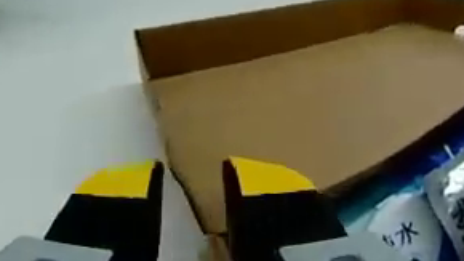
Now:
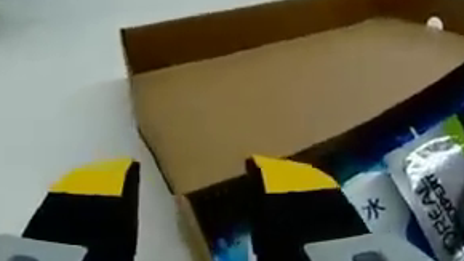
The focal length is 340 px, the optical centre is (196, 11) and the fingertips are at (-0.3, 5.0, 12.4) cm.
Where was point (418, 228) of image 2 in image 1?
[453, 253]
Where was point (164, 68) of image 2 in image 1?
[184, 73]
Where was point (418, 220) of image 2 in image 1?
[454, 245]
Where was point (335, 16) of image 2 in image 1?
[363, 22]
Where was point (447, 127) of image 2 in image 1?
out of view
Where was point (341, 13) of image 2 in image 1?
[367, 18]
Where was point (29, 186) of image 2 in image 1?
[37, 195]
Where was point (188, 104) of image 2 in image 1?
[207, 110]
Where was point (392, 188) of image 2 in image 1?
[427, 211]
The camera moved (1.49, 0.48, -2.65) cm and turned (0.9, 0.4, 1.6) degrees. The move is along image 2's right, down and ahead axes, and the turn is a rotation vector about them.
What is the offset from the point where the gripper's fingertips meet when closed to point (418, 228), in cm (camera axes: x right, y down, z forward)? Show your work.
In image 1: (453, 253)
Lens distortion: too large to triangulate
Depth ≈ 14.7 cm
Right of the camera ≈ 14.1 cm
Down from the camera ≈ 13.7 cm
Offset = (right, down, depth) − fingertips = (14.1, 13.7, 14.7) − (-0.3, 5.0, 12.4) = (14.4, 8.7, 2.3) cm
Would the fingertips close on that exact spot? no
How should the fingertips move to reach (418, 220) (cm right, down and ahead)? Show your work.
In image 1: (454, 245)
Lens distortion: too large to triangulate
Depth ≈ 13.5 cm
Right of the camera ≈ 12.8 cm
Down from the camera ≈ 12.0 cm
Offset = (right, down, depth) − fingertips = (12.8, 12.0, 13.5) − (-0.3, 5.0, 12.4) = (13.1, 7.0, 1.1) cm
Would the fingertips close on that exact spot? no
